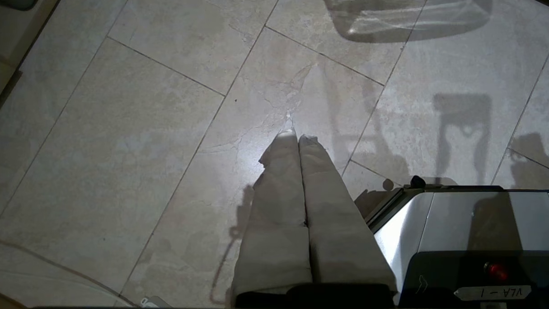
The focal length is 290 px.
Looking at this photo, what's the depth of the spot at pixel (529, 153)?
Roughly 73 centimetres from the viewpoint.

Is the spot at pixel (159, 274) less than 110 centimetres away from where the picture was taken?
Yes.

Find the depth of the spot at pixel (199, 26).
Roughly 74 centimetres.

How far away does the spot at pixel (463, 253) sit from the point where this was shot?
The depth is 45 centimetres.

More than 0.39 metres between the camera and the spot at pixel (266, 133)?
Yes.

